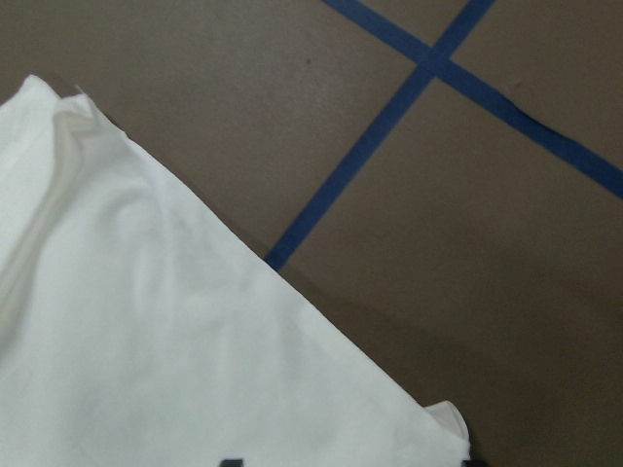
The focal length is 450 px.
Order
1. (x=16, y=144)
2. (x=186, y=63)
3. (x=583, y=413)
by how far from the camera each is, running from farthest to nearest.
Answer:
(x=16, y=144) > (x=186, y=63) > (x=583, y=413)

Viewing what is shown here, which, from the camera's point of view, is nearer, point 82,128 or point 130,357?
point 130,357

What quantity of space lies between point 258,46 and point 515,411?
213mm

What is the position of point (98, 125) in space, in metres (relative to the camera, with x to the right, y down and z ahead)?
(-0.120, -0.059, 0.252)

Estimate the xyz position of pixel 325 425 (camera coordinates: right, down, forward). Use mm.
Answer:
(6, 88, 205)

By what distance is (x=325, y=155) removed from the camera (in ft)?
0.726

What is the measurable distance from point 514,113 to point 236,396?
184mm

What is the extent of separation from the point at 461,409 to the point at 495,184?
3.93 inches

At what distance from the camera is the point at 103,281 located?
0.238 metres

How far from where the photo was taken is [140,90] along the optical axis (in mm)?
251

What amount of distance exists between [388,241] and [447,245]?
0.026 m

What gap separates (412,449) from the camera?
0.194m

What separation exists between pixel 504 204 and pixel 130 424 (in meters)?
0.209

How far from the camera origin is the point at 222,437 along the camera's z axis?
0.706 feet

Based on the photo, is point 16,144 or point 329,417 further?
point 16,144

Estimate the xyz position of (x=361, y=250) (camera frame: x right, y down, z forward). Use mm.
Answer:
(23, 9, 212)

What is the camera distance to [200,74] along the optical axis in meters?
0.243

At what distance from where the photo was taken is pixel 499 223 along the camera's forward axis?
0.652 feet

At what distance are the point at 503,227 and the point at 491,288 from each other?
28 millimetres

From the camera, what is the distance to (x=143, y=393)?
226 mm

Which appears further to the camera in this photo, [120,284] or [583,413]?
[120,284]

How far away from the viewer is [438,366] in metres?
0.199

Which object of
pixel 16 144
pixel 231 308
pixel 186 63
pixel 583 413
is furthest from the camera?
pixel 16 144
